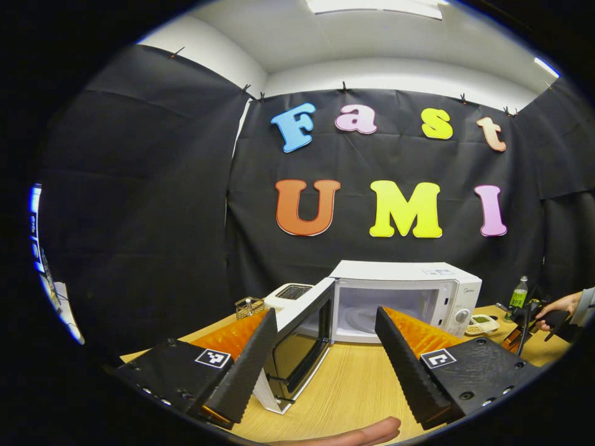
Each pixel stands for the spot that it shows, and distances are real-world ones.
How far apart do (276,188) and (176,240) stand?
21.70 inches

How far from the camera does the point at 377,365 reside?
1.132 feet

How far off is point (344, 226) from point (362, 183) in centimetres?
24.2

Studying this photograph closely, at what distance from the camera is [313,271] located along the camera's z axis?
0.870 meters

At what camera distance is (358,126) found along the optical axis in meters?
0.887

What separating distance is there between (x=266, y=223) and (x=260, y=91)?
106.1 cm

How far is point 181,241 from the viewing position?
0.769 metres

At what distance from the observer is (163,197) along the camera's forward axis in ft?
2.285

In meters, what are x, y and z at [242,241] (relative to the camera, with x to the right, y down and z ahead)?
(-0.278, 0.102, 0.968)

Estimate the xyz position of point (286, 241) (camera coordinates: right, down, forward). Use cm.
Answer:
(-5.5, 9.9, 91.6)

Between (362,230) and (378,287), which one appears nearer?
(378,287)

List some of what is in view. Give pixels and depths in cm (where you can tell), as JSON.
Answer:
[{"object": "white microwave oven", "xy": [406, 297], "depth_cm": 54.1}, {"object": "toaster", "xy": [288, 295], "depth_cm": 50.8}, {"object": "green bottle", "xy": [518, 295]}, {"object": "strip light", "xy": [372, 5]}]

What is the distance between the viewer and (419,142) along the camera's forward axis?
78.8cm

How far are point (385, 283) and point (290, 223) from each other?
22.80 inches

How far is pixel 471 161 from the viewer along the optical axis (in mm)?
668

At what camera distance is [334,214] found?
2.893 feet

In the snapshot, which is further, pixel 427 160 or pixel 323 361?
pixel 427 160
